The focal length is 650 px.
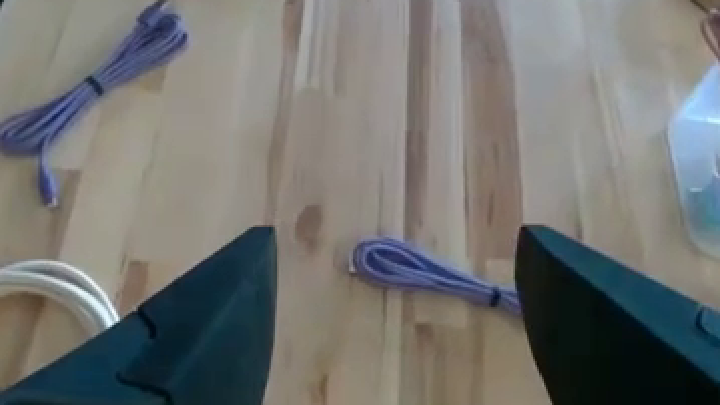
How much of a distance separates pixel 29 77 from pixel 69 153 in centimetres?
7.1

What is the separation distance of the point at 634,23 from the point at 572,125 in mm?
138

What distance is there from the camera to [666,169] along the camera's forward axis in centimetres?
51.1

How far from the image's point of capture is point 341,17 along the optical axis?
0.520m

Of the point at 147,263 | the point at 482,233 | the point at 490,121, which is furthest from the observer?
the point at 490,121

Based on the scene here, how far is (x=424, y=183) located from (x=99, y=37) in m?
0.267

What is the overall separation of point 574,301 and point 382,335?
1.130 feet

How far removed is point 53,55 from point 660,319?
19.04 inches

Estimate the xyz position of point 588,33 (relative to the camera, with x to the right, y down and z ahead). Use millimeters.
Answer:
(199, -147, 556)

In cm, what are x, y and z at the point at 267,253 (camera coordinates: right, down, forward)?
(-1.4, 0.7, 9.8)

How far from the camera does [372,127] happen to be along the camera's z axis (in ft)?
1.588

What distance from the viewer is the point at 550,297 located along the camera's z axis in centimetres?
9.4

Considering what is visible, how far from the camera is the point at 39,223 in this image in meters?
0.415

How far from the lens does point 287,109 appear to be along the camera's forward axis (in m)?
0.478

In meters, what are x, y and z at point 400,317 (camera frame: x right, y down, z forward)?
(0.026, 0.073, 0.430)

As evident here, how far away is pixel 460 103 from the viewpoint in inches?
19.88

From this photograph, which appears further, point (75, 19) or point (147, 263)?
point (75, 19)

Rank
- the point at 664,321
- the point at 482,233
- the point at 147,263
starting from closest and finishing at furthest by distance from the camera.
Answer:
the point at 664,321 < the point at 147,263 < the point at 482,233

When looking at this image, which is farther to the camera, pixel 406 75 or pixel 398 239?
pixel 406 75

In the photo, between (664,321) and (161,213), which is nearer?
(664,321)

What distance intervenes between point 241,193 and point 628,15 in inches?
15.03

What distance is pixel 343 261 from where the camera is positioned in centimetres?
43.9

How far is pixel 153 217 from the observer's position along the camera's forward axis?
1.407ft
